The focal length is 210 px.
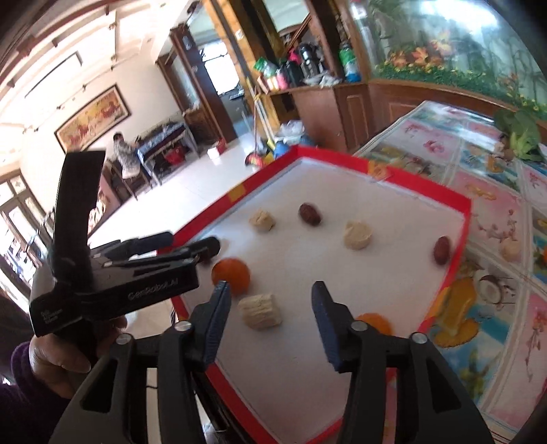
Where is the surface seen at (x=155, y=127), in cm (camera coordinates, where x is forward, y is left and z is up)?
(363.4, 247.8, 223.3)

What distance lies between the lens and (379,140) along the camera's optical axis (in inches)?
11.68

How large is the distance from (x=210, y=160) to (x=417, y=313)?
3.189m

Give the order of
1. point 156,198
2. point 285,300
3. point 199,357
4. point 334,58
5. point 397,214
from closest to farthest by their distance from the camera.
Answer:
point 199,357 < point 285,300 < point 397,214 < point 334,58 < point 156,198

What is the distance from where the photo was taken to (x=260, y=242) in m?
0.212

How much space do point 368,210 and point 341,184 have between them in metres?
0.056

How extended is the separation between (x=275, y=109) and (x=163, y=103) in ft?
11.043

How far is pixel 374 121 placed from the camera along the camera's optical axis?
3.800 ft

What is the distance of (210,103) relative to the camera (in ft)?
9.221

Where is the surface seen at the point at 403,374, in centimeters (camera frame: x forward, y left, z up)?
(5.3, -5.0, -5.4)

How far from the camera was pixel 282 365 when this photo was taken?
12.0 cm

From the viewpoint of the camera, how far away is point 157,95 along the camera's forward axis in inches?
130.82

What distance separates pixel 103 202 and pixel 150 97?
2379 mm

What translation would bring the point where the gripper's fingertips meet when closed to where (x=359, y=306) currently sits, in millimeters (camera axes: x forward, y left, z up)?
(4, -61, -17)

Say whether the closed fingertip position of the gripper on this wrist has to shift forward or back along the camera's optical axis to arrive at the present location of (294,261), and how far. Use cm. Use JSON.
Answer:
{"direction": "forward", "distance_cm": 5.2}

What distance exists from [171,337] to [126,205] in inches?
156.32

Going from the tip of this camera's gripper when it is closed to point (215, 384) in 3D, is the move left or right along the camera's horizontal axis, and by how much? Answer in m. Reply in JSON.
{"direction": "left", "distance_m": 0.037}

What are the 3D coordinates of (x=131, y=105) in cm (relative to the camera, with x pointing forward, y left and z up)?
(311.4, 292.7, 263.7)

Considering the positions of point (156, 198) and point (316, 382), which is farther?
point (156, 198)

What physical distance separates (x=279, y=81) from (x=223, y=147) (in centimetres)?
185.6

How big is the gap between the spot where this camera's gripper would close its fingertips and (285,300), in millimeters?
33

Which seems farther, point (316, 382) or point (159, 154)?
point (159, 154)

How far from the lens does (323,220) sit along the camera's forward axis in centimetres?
20.6

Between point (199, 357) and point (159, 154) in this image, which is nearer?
point (199, 357)

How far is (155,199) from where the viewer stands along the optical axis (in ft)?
8.626

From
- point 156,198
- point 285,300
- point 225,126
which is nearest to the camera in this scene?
point 285,300

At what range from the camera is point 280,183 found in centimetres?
28.1
